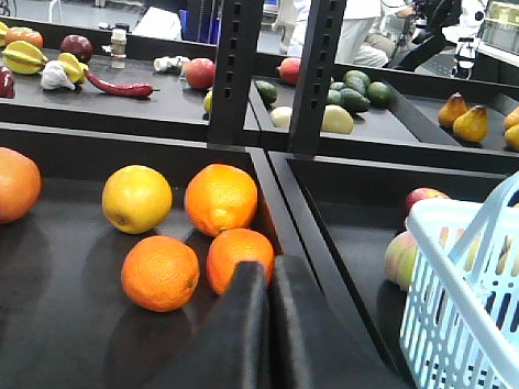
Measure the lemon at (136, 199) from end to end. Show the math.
Actual size ≈ 8.2 cm
Edge pixels: (102, 199), (172, 199)
Size in the image = 172 − 102 = 70 px
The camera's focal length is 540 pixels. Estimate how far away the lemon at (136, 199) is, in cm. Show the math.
Distance from the camera = focal length × actual size ÷ size in the image = 540 × 8.2 ÷ 70 = 63.3 cm
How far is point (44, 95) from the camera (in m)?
1.141
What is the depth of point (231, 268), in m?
0.553
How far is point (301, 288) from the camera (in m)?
0.108
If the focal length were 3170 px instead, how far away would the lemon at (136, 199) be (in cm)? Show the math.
Distance from the camera = focal length × actual size ÷ size in the image = 3170 × 8.2 ÷ 70 = 371.3 cm
